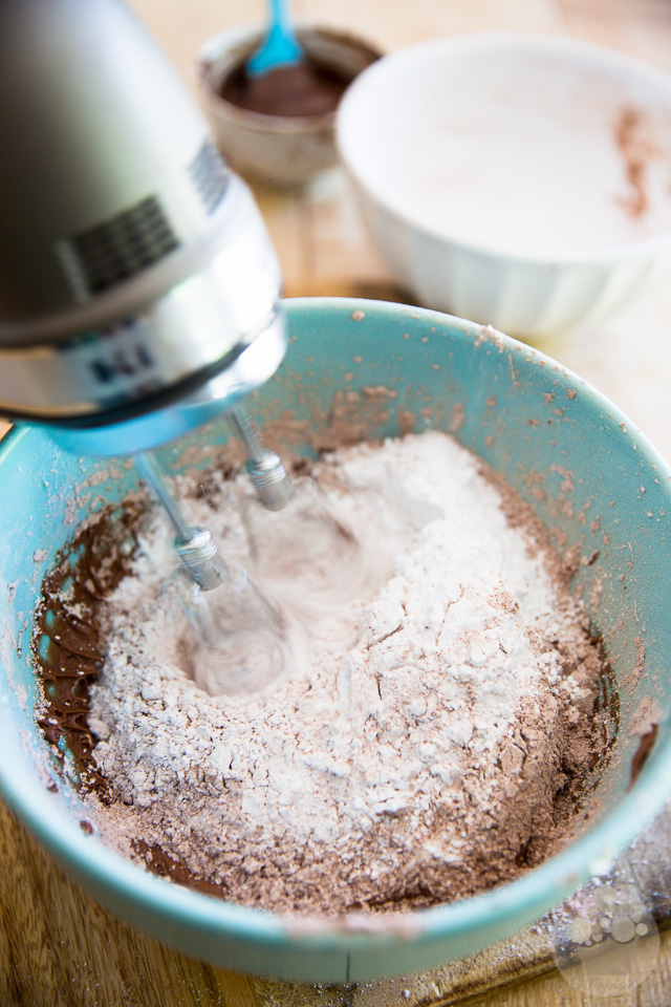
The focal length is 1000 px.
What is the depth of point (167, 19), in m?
0.731
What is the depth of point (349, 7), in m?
0.747
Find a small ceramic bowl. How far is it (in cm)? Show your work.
Position in the image: (275, 132)
Endpoints: (231, 164), (333, 31)
Apparent size = √((333 - 231)² + (164 - 31)²) = 168 px
Physical size ≈ 10.0 cm
Distance from the camera = focal length × physical size / apparent size = 1000 × 10.0 / 168 = 59.5 cm
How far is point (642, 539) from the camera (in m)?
0.381
